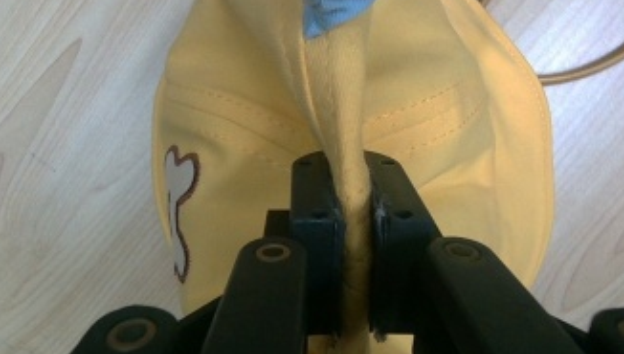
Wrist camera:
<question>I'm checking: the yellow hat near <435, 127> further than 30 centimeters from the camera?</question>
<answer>no</answer>
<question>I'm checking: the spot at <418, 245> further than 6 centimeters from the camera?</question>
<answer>yes</answer>
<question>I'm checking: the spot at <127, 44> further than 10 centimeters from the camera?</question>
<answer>yes</answer>
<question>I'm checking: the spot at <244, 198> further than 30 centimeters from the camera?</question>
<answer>no</answer>
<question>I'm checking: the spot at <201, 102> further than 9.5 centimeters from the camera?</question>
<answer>yes</answer>
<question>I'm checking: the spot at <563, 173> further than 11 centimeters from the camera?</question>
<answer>yes</answer>
